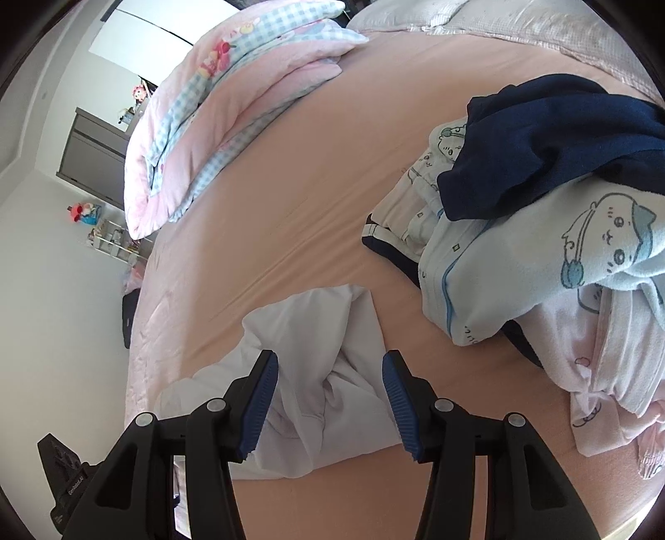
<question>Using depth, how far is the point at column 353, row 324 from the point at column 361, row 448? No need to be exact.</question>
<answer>3 inches</answer>
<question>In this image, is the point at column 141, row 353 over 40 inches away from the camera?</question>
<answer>No</answer>
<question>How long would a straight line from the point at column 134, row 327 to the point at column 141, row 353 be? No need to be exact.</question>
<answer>12 inches</answer>
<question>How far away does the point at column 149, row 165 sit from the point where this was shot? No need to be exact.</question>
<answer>23 inches</answer>
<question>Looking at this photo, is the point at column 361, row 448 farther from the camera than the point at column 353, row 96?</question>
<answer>No</answer>
